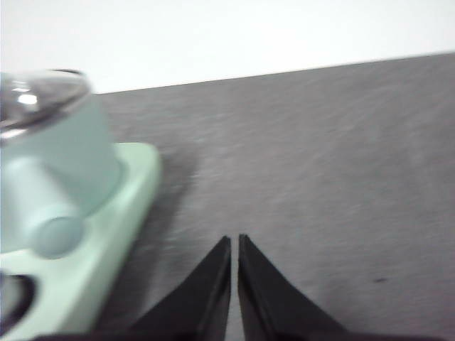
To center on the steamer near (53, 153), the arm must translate left.
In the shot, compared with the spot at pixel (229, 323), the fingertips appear higher.
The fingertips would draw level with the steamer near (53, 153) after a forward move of 0.11 meters.
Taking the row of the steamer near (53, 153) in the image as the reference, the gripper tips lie below it.
